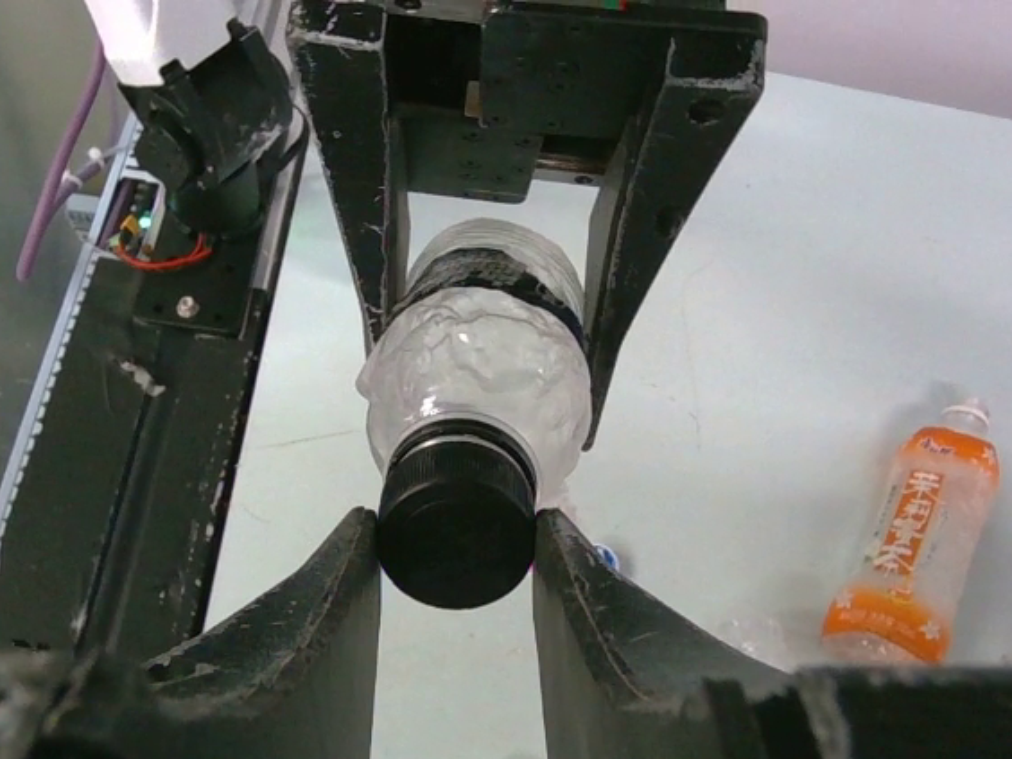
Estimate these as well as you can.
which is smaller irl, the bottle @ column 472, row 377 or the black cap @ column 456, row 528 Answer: black cap
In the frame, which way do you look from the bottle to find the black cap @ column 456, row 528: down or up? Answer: down
